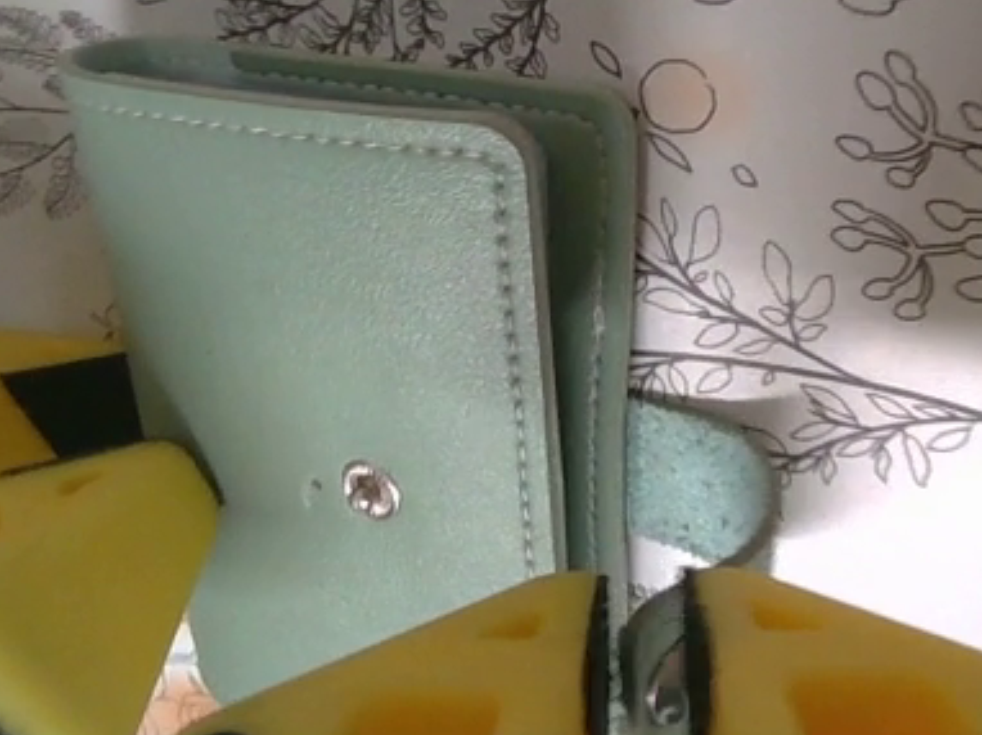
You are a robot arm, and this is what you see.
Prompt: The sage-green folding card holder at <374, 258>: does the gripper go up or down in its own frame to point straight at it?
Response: up

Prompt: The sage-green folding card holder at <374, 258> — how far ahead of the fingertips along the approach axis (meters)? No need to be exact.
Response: 0.03

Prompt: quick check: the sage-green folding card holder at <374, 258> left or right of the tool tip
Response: left

